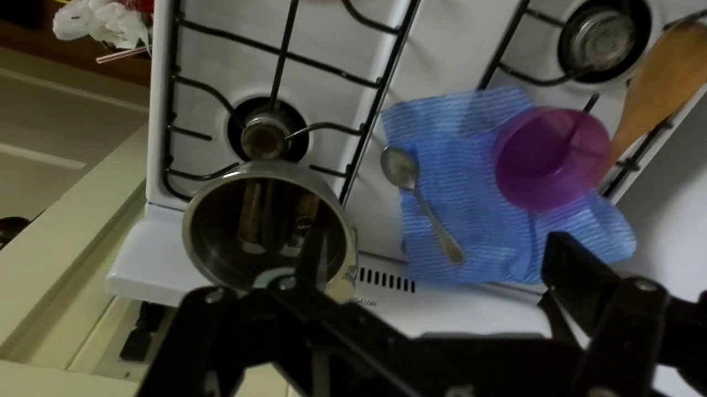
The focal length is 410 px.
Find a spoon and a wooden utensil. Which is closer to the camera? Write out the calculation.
Spoon: at (434, 217), depth ≈ 51.4 cm
Wooden utensil: at (657, 87), depth ≈ 43.4 cm
Comparison: 43.4 < 51.4
Closer to the camera: wooden utensil
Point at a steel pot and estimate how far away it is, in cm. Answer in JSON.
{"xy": [193, 225], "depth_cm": 42.0}
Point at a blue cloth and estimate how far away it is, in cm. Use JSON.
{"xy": [458, 220], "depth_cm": 51.2}
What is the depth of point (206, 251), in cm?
44.7
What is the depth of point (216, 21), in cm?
42.0
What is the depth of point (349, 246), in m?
0.420
